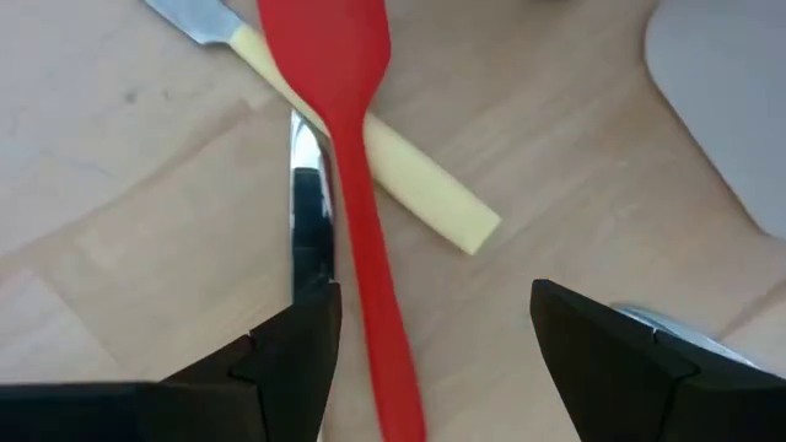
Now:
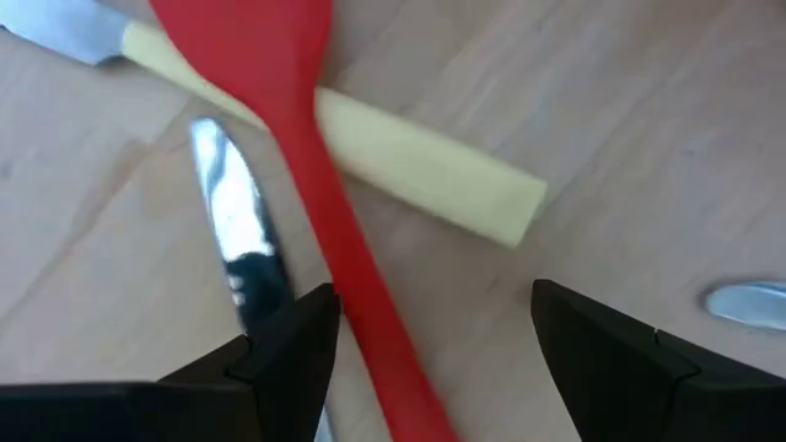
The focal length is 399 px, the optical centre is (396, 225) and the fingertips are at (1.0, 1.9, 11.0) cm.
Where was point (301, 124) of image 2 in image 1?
[352, 136]
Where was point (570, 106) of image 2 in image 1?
[542, 171]
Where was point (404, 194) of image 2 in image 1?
[410, 205]
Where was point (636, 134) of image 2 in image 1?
[580, 200]
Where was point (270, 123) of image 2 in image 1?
[331, 129]
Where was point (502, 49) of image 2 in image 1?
[507, 123]
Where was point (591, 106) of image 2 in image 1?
[556, 174]
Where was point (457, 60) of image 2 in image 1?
[474, 123]
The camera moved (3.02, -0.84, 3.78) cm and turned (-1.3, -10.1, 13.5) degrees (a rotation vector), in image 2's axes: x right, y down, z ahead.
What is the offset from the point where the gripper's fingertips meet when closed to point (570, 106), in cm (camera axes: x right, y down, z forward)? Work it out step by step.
In image 1: (542, 171)
Lens distortion: small
Corrected for the turn = (542, 171) rotated by (1.3, 10.1, -13.5) degrees = (608, 113)
Parallax in x = 608 - 570 = 38 px
Pixels from centre = 608 - 396 = 212 px
Depth = (focal length * move right - pixels from centre * move ahead) / parallax = (399 * 3.02 - 212 * 3.78) / 38 = (1204.98 - 801.36) / 38 = 403.62 / 38 = 10.6 cm
Right of the camera = (x - centre x) * depth / focal length = (570 - 396) * 10.6 / 399 = 4.6 cm
Down from the camera = (y - centre y) * depth / focal length = (106 - 225) * 10.6 / 399 = -3.2 cm
Offset = (right, down, depth) - fingertips = (4.6, -3.2, 10.6) - (1.0, 1.9, 11.0) = (3.6, -5.1, -0.4) cm
Is that point where the fingertips would close? no
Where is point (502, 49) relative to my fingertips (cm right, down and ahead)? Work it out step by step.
In image 1: (507, 123)
Lens distortion: small
Corrected for the turn = (507, 123) rotated by (1.3, 10.1, -13.5) degrees = (557, 73)
Parallax in x = 557 - 502 = 55 px
Pixels from centre = 557 - 396 = 161 px
Depth = (focal length * move right - pixels from centre * move ahead) / parallax = (399 * 3.02 - 161 * 3.78) / 55 = (1204.98 - 608.58) / 55 = 596.4 / 55 = 10.8 cm
Right of the camera = (x - centre x) * depth / focal length = (502 - 396) * 10.8 / 399 = 2.9 cm
Down from the camera = (y - centre y) * depth / focal length = (49 - 225) * 10.8 / 399 = -4.8 cm
Offset = (right, down, depth) - fingertips = (2.9, -4.8, 10.8) - (1.0, 1.9, 11.0) = (1.9, -6.7, -0.2) cm
Is that point where the fingertips would close? no
